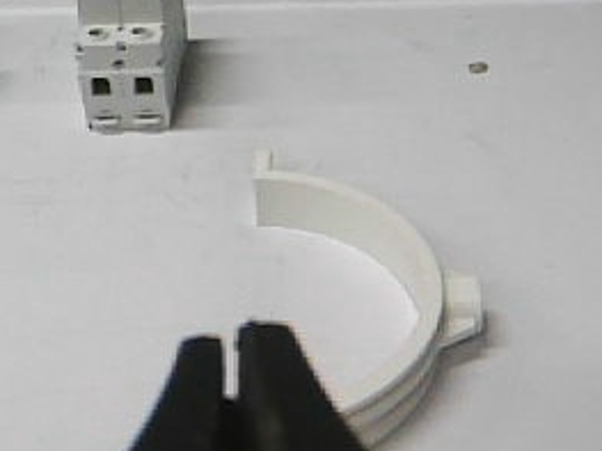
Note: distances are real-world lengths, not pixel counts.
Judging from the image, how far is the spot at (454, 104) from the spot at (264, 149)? 0.089 metres.
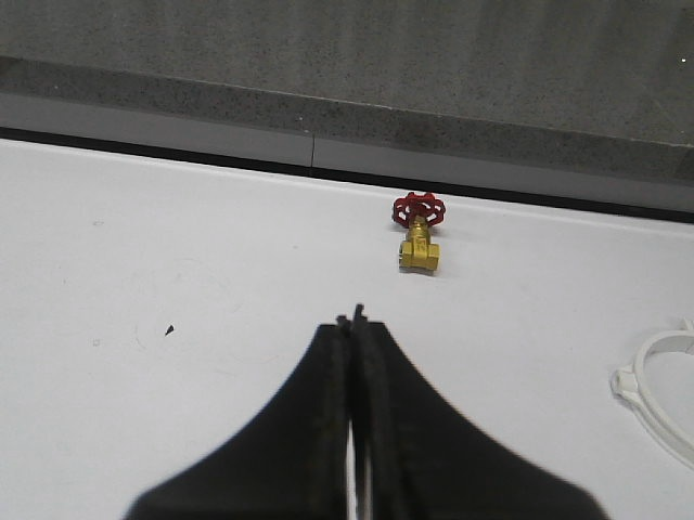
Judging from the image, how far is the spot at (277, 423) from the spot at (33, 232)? 0.485 metres.
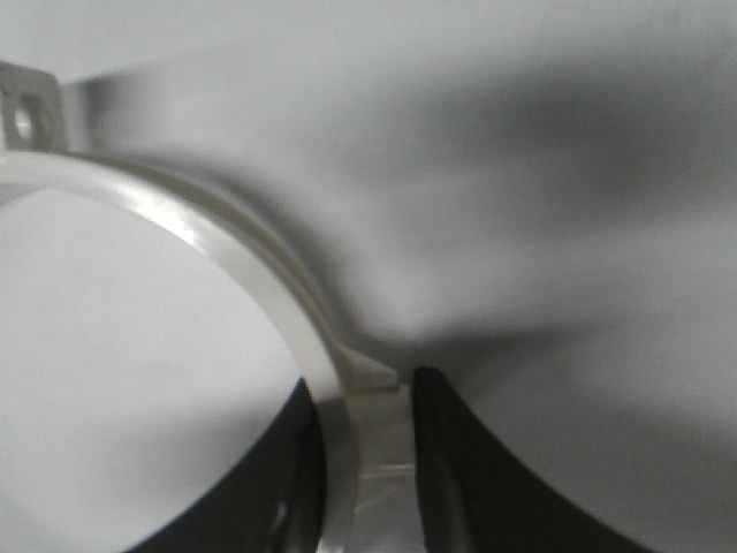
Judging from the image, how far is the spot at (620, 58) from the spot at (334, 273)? 0.070 metres.
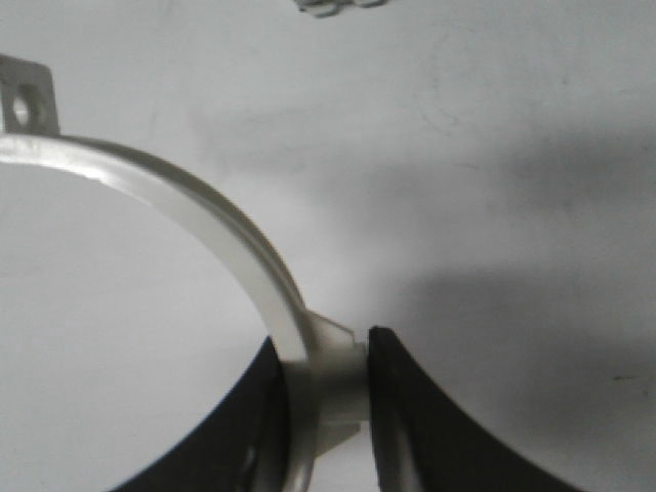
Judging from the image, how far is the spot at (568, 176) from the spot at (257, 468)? 0.160 metres.
